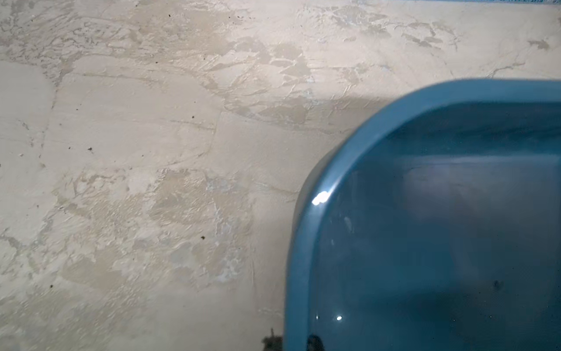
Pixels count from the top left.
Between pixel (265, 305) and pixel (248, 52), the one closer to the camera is pixel (265, 305).
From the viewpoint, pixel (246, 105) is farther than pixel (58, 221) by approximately 2 inches.
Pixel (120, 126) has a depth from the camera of 10 inches.
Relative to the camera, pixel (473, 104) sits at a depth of 3 inches.
